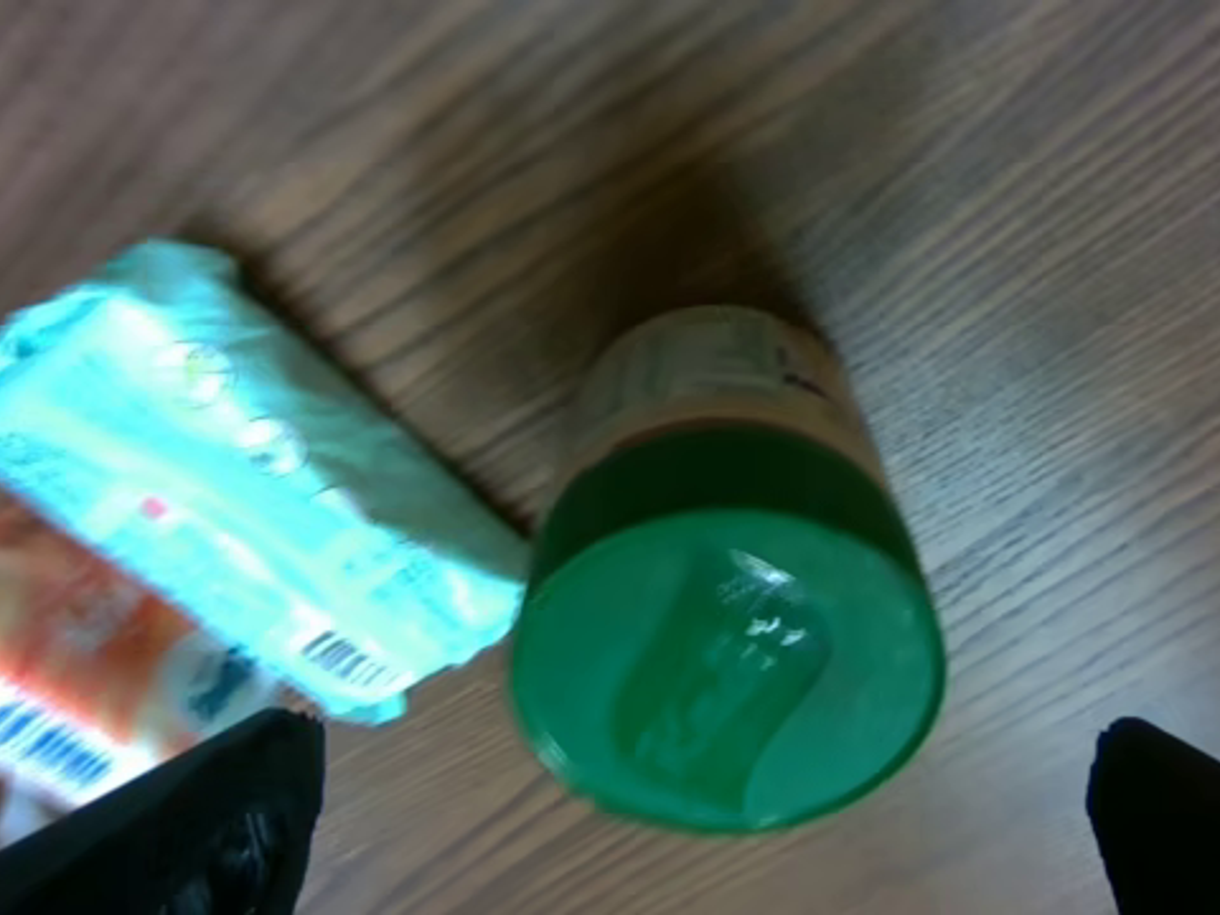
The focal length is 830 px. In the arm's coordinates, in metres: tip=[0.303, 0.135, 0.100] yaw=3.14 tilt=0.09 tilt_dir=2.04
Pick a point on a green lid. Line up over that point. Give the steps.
Green lid: pixel (730, 644)
Going straight down, the gripper lands at: (703, 617)
Offset right in the picture ≈ 0.004 m
Offset up in the picture ≈ -0.005 m
Picture right, in the arm's axes = (cos(yaw), sin(yaw)) = (cos(3.14), sin(3.14)) = (-1.000, 0.002)
Picture up, in the arm's axes = (-sin(yaw), cos(yaw)) = (-0.002, -1.000)
Move = offset right × picture right + offset up × picture up = 0.004 × (-1.000, 0.002) + (-0.005) × (-0.002, -1.000) = (-0.004, 0.005) m
Goal = tip + move = (0.303, 0.135) + (-0.004, 0.005) = (0.299, 0.140) m
Distance to move = √((-0.004)² + 0.005²) = 0.006 m
Lined up before the move (within 0.02 m)? 0.006 < 0.02, so yes
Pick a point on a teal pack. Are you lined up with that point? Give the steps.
Teal pack: pixel (148, 410)
Going straight down, the gripper lands at: (703, 617)
Offset right in the picture ≈ -0.104 m
Offset up in the picture ≈ 0.008 m
Picture right, in the arm's axes = (cos(yaw), sin(yaw)) = (cos(3.14), sin(3.14)) = (-1.000, 0.002)
Picture up, in the arm's axes = (-sin(yaw), cos(yaw)) = (-0.002, -1.000)
Move = offset right × picture right + offset up × picture up = -0.104 × (-1.000, 0.002) + 0.008 × (-0.002, -1.000) = (0.104, -0.008) m
Goal = tip + move = (0.303, 0.135) + (0.104, -0.008) = (0.407, 0.127) m
Distance to move = √(0.104² + (-0.008)²) = 0.104 m
Lined up (within 0.02 m)? 0.104 ≥ 0.02, so no
